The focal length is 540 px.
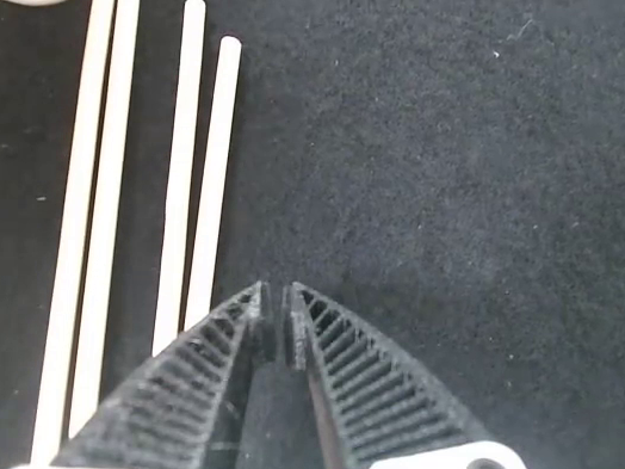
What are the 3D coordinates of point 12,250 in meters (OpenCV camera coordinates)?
(-0.084, 0.004, 0.153)

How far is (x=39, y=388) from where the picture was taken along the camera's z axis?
148 mm

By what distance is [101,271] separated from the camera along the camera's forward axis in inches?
6.00

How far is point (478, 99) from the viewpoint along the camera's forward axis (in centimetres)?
16.8

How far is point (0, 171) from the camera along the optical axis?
15.7 cm

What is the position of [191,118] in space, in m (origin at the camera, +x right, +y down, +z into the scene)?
(-0.036, -0.034, 0.161)

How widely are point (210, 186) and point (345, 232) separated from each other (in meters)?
0.042

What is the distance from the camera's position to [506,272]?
6.29 inches

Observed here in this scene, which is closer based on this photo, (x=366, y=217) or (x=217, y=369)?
(x=217, y=369)

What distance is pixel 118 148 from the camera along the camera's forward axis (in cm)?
15.9

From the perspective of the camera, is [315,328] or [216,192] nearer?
[315,328]

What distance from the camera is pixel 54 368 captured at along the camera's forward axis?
14.8cm

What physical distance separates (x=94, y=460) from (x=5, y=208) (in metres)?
0.101

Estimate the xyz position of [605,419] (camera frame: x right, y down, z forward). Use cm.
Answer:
(8.3, 5.2, 15.4)

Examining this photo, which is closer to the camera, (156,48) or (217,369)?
(217,369)

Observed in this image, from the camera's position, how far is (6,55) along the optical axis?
16.2 centimetres

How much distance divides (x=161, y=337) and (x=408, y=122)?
96 millimetres

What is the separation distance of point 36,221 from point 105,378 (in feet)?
0.160

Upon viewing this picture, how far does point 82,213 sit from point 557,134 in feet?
0.473

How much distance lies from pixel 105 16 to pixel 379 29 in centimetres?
8.4

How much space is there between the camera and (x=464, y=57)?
0.558ft
